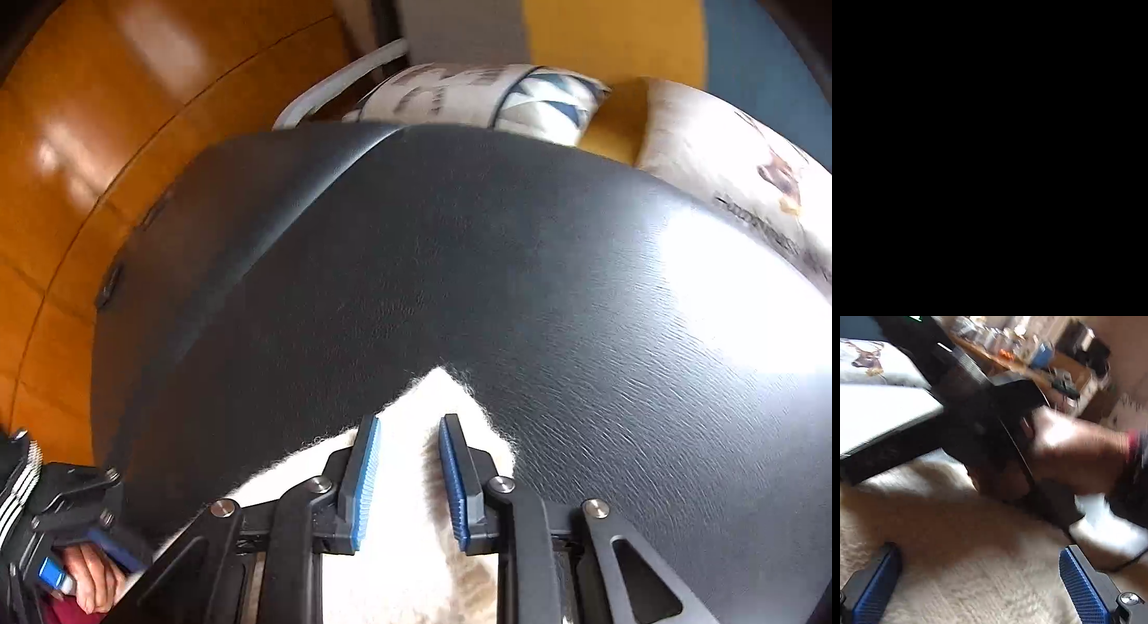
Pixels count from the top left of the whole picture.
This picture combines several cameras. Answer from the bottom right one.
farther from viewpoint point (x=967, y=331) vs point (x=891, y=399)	point (x=967, y=331)
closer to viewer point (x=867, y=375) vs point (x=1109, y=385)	point (x=867, y=375)
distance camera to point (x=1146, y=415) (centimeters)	243.2
